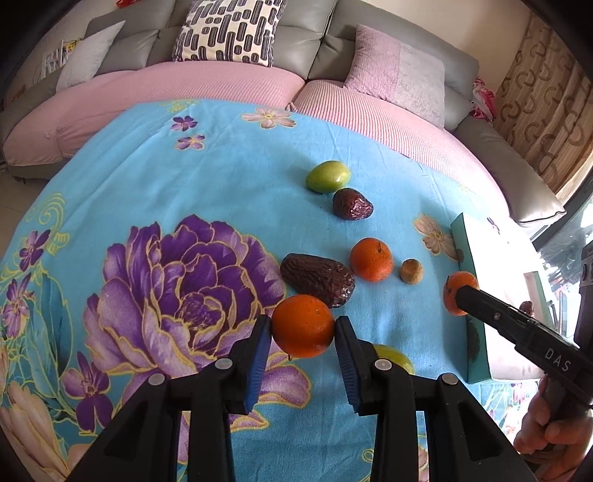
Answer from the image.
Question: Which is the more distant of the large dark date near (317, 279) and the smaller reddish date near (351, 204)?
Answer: The smaller reddish date, it's more distant.

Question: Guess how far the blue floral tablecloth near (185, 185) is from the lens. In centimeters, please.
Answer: Around 20.1 cm.

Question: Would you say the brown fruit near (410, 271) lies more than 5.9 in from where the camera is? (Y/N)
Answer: Y.

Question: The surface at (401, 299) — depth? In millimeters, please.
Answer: 196 mm from the camera.

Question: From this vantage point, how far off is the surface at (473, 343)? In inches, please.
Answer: It's about 7.0 in away.

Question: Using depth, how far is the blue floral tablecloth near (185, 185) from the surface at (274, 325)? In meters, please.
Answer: I'd say 0.175 m.

